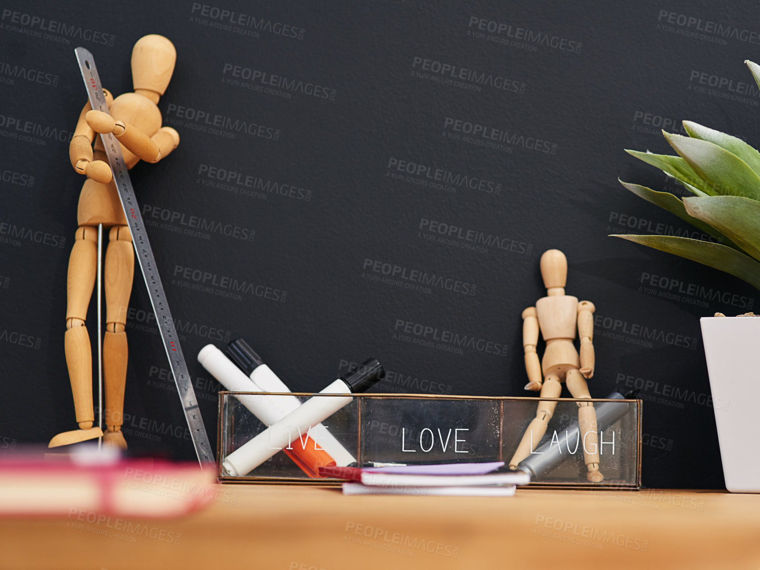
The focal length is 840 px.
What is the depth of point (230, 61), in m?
0.701
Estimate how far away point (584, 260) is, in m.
0.687
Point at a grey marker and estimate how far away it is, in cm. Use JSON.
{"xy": [572, 439], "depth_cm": 55.0}
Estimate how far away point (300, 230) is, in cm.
68.9
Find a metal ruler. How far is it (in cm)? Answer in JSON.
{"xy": [148, 264], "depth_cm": 64.4}
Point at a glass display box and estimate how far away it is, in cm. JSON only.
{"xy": [422, 436], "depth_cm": 54.3}
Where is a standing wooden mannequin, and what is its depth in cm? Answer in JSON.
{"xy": [107, 209], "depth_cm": 64.7}
